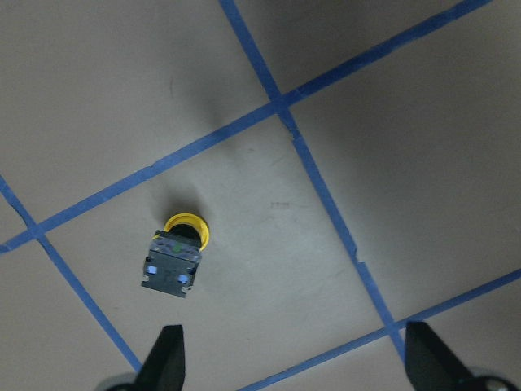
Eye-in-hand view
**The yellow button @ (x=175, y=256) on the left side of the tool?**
Yep.

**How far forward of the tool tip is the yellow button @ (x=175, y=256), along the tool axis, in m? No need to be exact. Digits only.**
0.10

